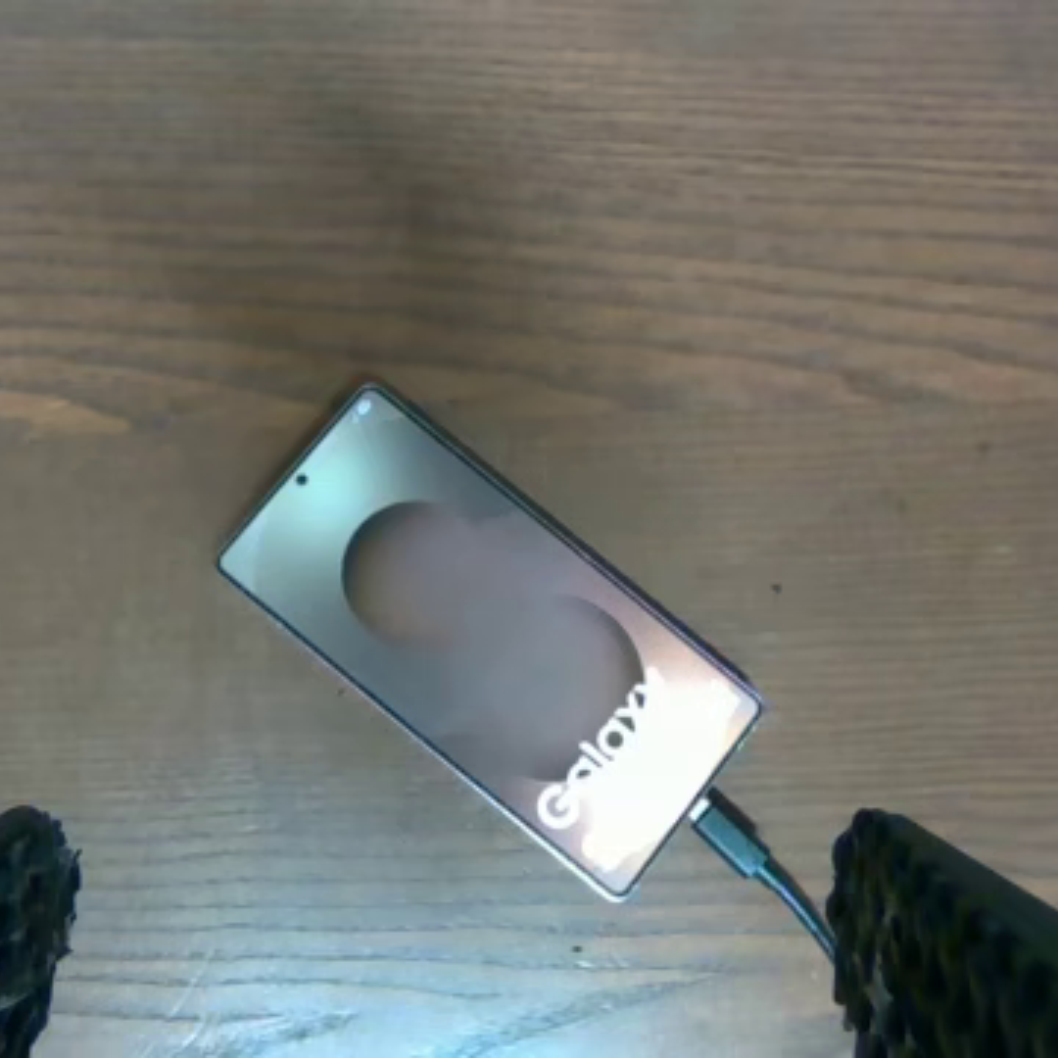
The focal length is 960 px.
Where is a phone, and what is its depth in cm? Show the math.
Location: (430, 583)
Opposite edges: (289, 470), (694, 801)
Size in pixels = sqrt((694 - 289)**2 + (801 - 470)**2) = 523 px
True size ~ 16.0 cm
Depth = focal length * true size / size in pixels = 960 * 16.0 / 523 = 29.4 cm
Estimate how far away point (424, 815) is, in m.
0.291
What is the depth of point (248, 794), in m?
0.288
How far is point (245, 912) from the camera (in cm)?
28.2
